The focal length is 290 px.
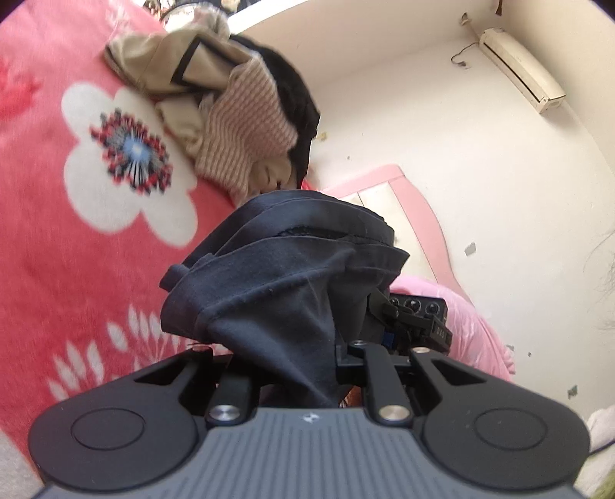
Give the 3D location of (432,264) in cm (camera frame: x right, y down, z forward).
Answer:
(67.3, 0.3, 146.6)

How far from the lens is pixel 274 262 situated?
0.09 metres

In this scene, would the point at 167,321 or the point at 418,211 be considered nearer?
the point at 167,321

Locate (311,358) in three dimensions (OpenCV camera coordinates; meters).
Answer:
(0.001, 0.031, 0.090)

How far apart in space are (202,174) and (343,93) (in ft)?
6.07

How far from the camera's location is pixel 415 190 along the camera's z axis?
5.122 ft

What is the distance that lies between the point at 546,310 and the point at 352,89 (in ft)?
6.52

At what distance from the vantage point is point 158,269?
244 millimetres

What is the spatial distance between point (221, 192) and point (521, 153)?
189.4cm

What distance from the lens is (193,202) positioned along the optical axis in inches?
14.05

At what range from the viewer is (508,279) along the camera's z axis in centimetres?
138.1

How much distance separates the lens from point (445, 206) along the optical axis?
60.22 inches

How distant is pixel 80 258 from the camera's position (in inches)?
6.35

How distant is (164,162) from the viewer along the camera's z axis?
1.053 ft

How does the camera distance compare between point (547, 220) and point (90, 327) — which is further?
point (547, 220)

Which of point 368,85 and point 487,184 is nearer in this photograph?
point 487,184

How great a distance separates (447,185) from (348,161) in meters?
0.65

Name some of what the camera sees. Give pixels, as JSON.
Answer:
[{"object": "air conditioner", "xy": [523, 69]}]
